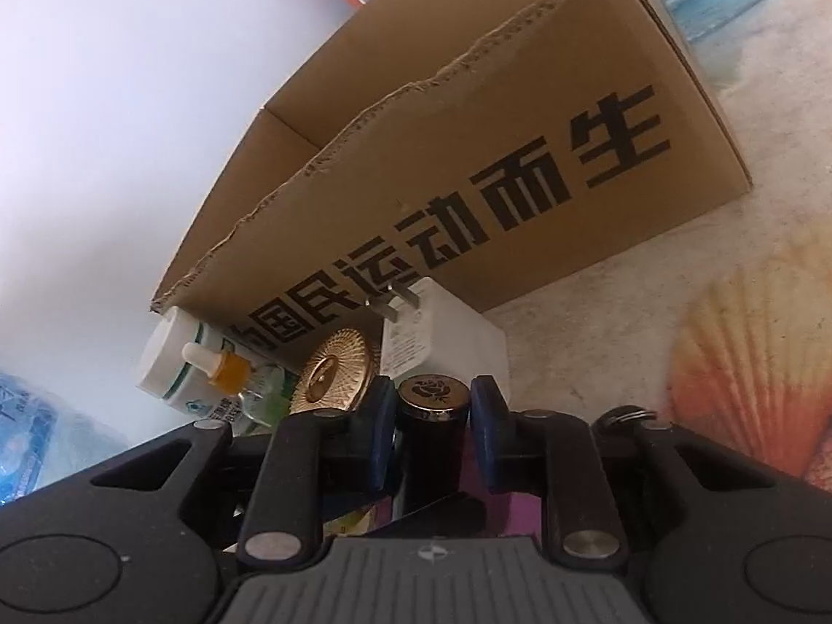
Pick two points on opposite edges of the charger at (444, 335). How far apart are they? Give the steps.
Actual size ≈ 5.2 cm
Edges: (383, 326), (505, 344)
Apparent size = √((505 - 383)² + (344 - 326)²) = 123 px
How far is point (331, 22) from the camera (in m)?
1.40
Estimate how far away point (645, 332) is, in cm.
18.2
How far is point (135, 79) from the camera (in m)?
0.94
